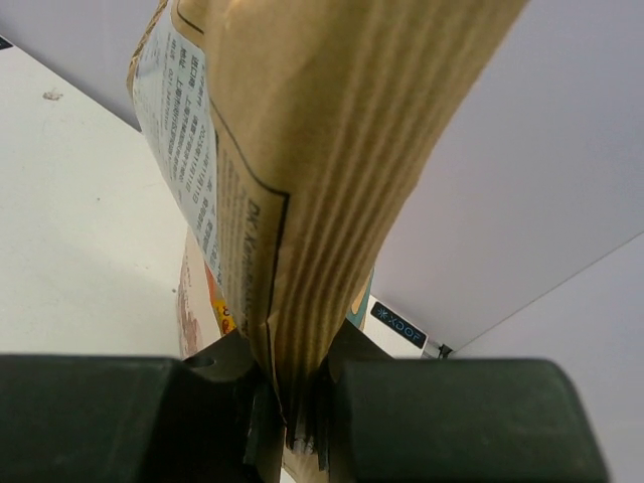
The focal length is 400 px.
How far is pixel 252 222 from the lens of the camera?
60 mm

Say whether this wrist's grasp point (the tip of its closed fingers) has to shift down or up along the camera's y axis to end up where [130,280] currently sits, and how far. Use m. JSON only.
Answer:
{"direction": "down", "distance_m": 0.032}

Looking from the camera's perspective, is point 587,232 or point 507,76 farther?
point 587,232

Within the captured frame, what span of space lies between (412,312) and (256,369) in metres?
0.677

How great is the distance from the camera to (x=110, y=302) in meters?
0.554

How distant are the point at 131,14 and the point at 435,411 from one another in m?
0.760

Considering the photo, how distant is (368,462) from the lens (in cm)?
3.0

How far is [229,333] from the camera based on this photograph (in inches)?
3.70

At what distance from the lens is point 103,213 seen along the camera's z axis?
63.2 centimetres

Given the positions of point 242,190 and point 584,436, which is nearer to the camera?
point 584,436

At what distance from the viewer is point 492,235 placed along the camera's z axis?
551 mm

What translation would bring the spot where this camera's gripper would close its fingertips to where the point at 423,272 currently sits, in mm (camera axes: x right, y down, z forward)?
(173, 24, 501)

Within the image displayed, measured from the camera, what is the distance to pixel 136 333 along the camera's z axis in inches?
21.34

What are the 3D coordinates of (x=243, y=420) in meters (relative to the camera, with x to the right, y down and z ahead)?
(-0.012, 0.027, 0.061)

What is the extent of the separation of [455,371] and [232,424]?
35mm

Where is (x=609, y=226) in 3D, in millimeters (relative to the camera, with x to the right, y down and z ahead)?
(345, -25, 468)

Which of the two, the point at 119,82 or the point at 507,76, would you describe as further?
the point at 119,82

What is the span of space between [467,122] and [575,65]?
11.9cm

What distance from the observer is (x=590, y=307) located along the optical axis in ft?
1.498

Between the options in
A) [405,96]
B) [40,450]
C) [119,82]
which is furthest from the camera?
[119,82]

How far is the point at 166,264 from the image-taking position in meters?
0.619

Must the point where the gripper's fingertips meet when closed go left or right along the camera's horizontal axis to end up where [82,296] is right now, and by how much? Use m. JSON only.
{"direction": "left", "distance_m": 0.329}

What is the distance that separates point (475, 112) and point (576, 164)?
128mm

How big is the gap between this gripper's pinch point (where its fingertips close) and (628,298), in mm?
422

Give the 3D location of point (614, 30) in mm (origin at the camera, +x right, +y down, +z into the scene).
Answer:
(272, -202, 364)

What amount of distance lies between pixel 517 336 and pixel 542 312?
50 millimetres

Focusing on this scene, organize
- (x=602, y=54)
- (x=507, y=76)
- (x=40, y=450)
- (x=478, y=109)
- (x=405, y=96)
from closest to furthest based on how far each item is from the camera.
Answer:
(x=40, y=450)
(x=405, y=96)
(x=602, y=54)
(x=507, y=76)
(x=478, y=109)
